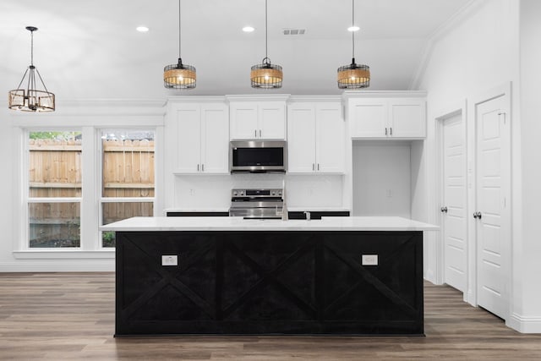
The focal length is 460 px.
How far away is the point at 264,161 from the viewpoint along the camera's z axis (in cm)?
600

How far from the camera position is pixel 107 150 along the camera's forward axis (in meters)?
6.61

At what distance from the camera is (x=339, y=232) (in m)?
3.52

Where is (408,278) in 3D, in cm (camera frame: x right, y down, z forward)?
(105, 75, 351)

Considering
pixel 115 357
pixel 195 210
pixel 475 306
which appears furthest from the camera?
pixel 195 210

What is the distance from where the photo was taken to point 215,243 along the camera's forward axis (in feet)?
11.6

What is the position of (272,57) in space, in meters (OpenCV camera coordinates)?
(0.03, -1.55, 5.80)

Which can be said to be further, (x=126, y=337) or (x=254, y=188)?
(x=254, y=188)

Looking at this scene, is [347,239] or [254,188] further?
[254,188]

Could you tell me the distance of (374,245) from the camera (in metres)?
3.51

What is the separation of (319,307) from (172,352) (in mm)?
1122

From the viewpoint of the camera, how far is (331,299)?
3.53 m

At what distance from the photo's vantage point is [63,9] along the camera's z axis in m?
4.58

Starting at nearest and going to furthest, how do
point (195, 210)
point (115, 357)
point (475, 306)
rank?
point (115, 357) < point (475, 306) < point (195, 210)

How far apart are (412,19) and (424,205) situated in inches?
86.7

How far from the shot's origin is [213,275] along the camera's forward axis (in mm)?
3539

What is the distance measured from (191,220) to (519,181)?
2.68 meters

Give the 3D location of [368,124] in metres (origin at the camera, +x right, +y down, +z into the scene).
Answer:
(1.24, -0.70, 5.82)

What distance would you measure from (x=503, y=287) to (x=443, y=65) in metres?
2.58

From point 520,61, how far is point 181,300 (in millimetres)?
3209

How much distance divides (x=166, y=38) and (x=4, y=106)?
8.93 feet

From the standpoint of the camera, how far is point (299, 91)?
631 cm
